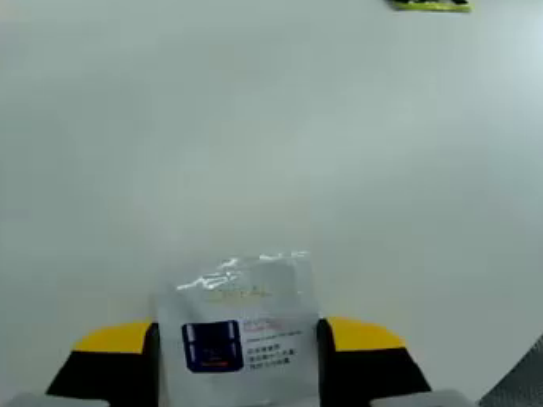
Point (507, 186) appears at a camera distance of eighteen centimetres.
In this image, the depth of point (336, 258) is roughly fifteen centimetres.
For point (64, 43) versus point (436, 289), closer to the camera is point (436, 289).
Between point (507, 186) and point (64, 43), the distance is thirty-two centimetres.
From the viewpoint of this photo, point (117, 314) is thirteen centimetres away.
